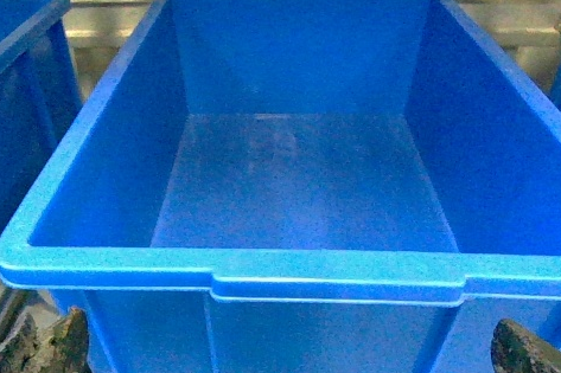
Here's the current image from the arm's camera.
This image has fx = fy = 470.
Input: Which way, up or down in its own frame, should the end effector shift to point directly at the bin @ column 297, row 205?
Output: The gripper should go down.
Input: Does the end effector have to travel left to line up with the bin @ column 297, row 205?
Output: no
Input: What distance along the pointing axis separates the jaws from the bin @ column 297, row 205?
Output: I'd say 39.8 centimeters.
